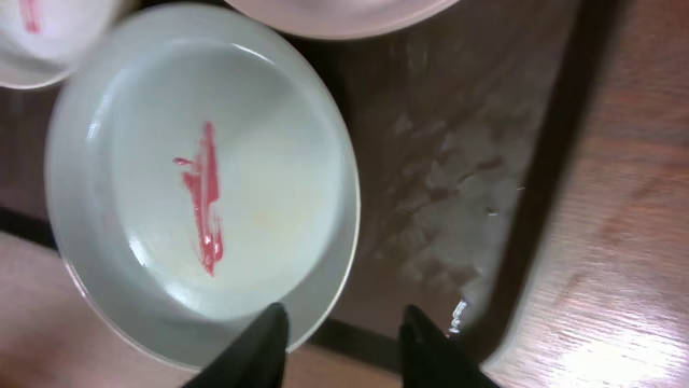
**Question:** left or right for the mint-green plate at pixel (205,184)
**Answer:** left

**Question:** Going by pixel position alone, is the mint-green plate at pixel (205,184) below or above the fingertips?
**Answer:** Above

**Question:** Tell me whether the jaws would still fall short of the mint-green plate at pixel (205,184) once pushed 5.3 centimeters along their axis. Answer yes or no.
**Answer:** Yes

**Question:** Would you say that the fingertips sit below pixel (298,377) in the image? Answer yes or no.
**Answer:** No

